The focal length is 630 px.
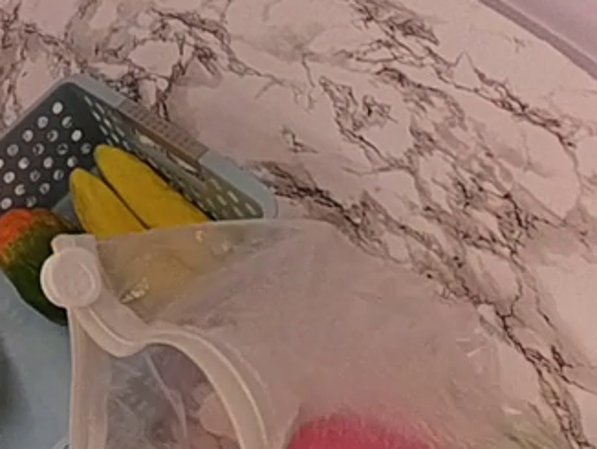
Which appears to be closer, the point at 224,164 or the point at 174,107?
the point at 224,164

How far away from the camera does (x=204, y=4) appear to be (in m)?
0.571

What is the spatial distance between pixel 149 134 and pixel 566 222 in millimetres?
278

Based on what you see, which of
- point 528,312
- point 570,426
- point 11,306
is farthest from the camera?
point 11,306

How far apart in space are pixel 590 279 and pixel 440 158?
5.29 inches

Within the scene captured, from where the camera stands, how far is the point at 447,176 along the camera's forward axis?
0.427 metres

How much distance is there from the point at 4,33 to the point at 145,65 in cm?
20.8

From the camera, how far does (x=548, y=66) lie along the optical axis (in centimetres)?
46.3

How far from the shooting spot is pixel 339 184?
17.29 inches

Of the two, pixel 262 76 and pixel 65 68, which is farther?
pixel 65 68

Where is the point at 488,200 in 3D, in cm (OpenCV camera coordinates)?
(12.8, -1.5, 41.2)

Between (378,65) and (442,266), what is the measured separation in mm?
184

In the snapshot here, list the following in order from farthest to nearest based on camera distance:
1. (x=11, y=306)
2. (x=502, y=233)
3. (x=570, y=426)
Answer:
(x=11, y=306)
(x=502, y=233)
(x=570, y=426)

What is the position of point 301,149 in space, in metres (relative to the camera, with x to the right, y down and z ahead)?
(0.002, -0.055, 0.460)

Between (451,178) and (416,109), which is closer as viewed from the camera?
(451,178)

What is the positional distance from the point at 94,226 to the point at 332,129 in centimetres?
18.6

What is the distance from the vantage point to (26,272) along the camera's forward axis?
14.98 inches

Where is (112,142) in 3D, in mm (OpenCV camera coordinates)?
(-138, -62, 455)

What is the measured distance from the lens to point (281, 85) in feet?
1.630

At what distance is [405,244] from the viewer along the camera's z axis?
406mm

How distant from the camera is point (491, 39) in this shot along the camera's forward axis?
19.19 inches

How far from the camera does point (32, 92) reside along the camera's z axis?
553 millimetres

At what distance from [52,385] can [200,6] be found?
37.0 cm
